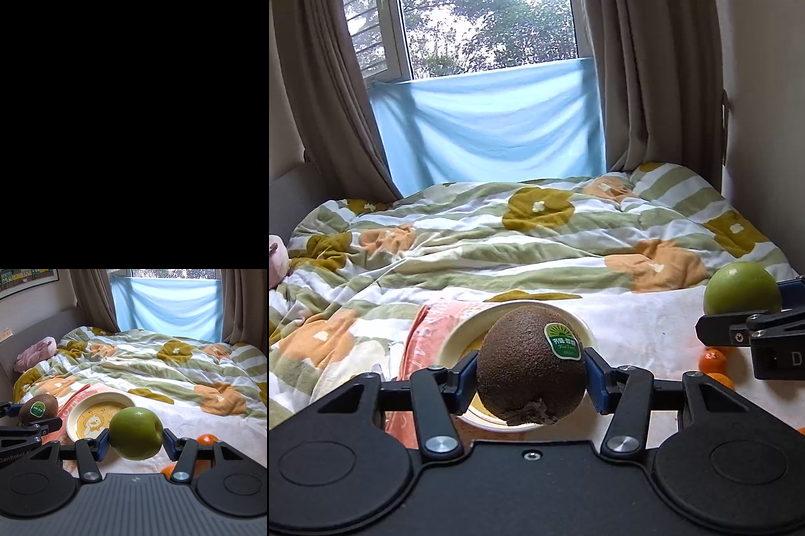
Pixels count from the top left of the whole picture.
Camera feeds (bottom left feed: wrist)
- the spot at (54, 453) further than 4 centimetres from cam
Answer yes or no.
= Yes.
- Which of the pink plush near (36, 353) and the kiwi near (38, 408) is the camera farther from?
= pink plush
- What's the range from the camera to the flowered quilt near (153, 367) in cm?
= 89.6
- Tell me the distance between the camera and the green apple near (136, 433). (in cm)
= 11.8
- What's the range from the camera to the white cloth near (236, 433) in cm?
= 32.8
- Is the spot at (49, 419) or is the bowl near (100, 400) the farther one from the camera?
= bowl near (100, 400)
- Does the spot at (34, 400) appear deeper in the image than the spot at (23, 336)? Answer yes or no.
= No.
